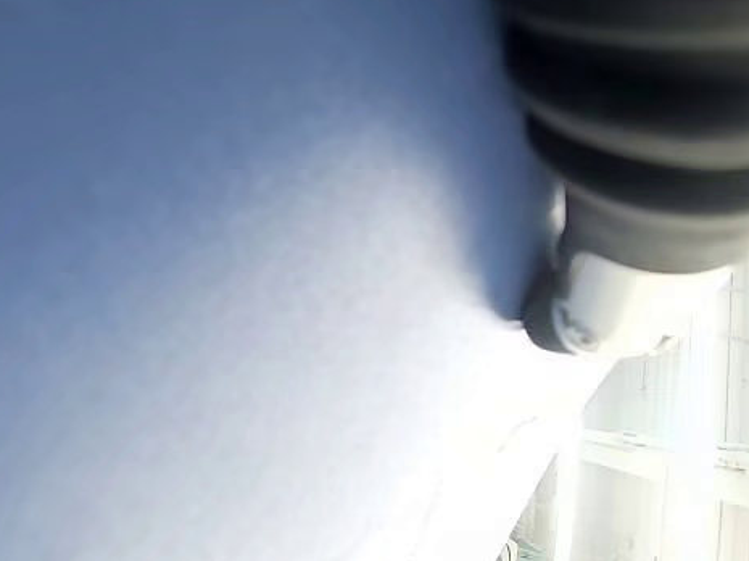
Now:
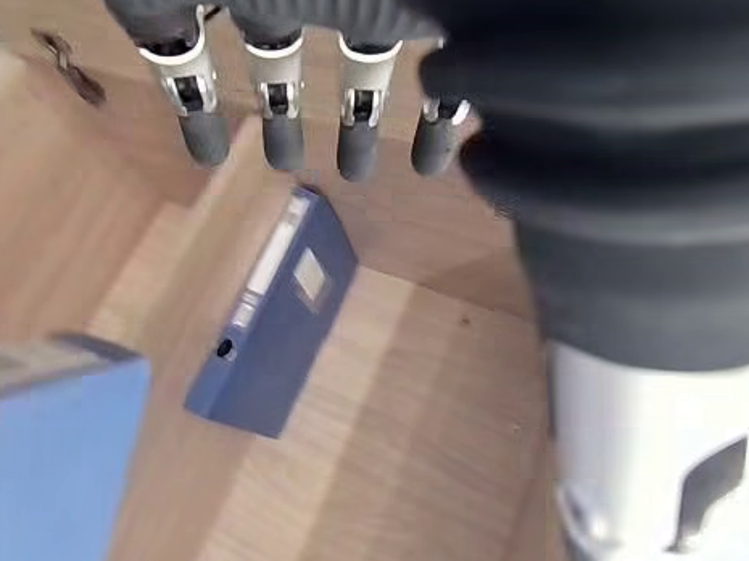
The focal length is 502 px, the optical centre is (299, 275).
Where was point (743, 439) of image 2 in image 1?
moved
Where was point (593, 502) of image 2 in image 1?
moved
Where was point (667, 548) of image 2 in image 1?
moved
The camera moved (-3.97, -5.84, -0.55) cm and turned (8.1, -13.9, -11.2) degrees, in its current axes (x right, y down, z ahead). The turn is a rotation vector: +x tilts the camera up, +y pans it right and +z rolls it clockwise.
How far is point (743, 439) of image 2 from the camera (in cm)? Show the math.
Match in image 1: it moved, so can't triangulate
Depth by eye: about 7.1 cm
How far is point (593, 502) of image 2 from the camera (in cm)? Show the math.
Match in image 1: it moved, so can't triangulate
Depth by eye: about 8.5 cm
